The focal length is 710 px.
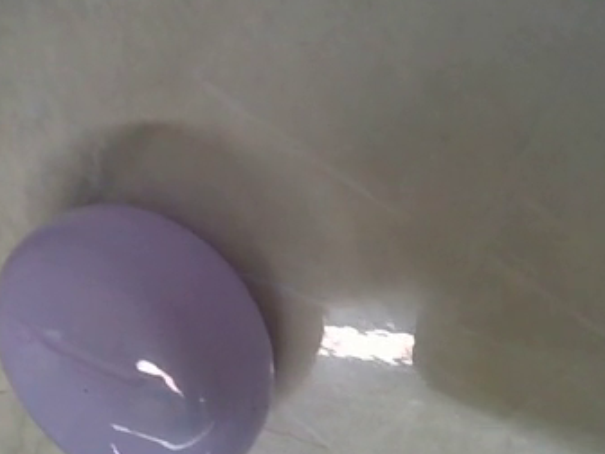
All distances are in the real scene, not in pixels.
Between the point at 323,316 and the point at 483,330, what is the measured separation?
0.075 feet

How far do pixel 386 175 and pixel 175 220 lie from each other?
3.5 cm

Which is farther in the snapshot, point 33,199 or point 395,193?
point 33,199

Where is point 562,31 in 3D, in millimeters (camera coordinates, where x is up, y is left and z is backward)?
(21, -27, -80)

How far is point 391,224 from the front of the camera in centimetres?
9.7

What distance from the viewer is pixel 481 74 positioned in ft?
0.279

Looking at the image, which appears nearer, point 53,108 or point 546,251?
point 546,251

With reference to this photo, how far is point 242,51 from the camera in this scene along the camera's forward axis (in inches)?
3.75

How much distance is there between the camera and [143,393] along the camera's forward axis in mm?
98

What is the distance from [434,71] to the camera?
87 mm

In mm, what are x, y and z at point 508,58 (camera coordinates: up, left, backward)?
(19, -23, -83)

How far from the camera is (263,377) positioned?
10.4cm

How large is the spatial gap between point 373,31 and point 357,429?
0.199 ft

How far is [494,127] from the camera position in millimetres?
87

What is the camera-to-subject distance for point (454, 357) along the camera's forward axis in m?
0.101

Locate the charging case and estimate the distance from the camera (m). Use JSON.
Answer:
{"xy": [134, 346], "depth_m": 0.097}

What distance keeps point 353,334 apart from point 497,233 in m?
0.027
